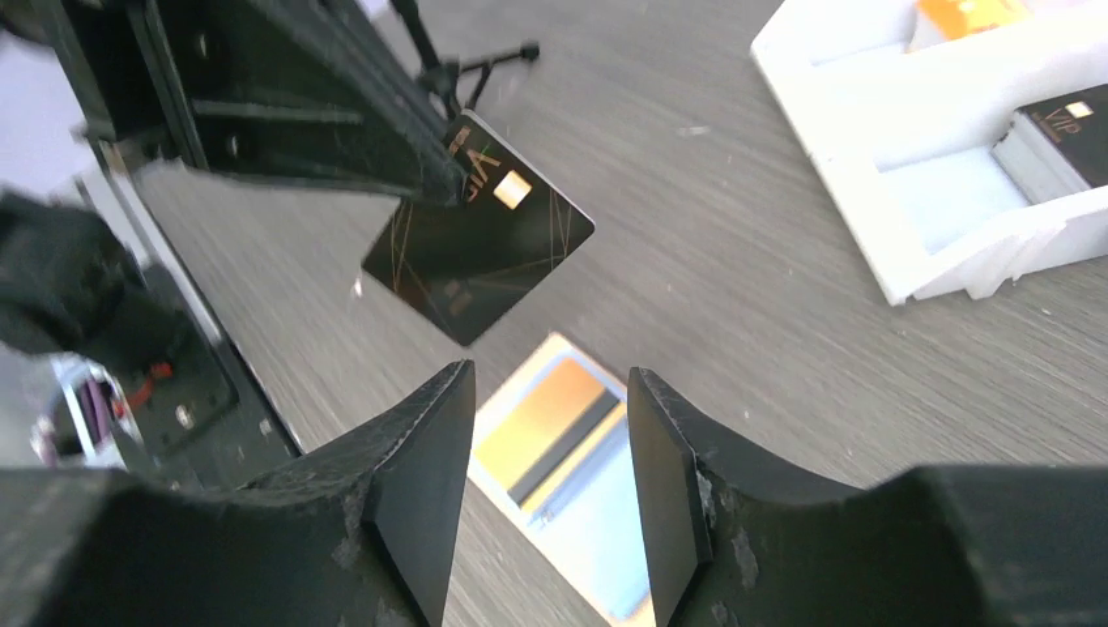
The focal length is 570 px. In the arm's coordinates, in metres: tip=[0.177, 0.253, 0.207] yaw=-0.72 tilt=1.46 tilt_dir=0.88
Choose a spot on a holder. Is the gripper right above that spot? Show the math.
Holder: pixel (593, 502)
Where the gripper would land: (635, 533)
Gap right in the picture ≈ -0.022 m
Gap up in the picture ≈ 0.016 m
Picture right, in the arm's axes = (cos(yaw), sin(yaw)) = (cos(-0.72), sin(-0.72)) = (0.752, -0.659)
Picture up, in the arm's axes = (-sin(yaw), cos(yaw)) = (0.659, 0.752)
Move = gap right × picture right + gap up × picture up = -0.022 × (0.752, -0.659) + 0.016 × (0.659, 0.752) = (-0.006, 0.027) m
New position = tip + move = (0.177, 0.253) + (-0.006, 0.027) = (0.171, 0.280) m
Length of the move = √((-0.006)² + 0.027²) = 0.028 m
Lined up (within 0.02 m)? 0.028 ≥ 0.02, so no
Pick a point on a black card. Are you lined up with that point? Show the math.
Black card: pixel (477, 250)
Where the gripper would land: (635, 533)
Gap right in the picture ≈ -0.027 m
Gap up in the picture ≈ 0.055 m
Picture right, in the arm's axes = (cos(yaw), sin(yaw)) = (cos(-0.72), sin(-0.72)) = (0.752, -0.659)
Picture up, in the arm's axes = (-sin(yaw), cos(yaw)) = (0.659, 0.752)
Move = gap right × picture right + gap up × picture up = -0.027 × (0.752, -0.659) + 0.055 × (0.659, 0.752) = (0.016, 0.059) m
New position = tip + move = (0.177, 0.253) + (0.016, 0.059) = (0.193, 0.312) m
Length of the move = √(0.016² + 0.059²) = 0.061 m
Lined up (within 0.02 m)? 0.061 ≥ 0.02, so no
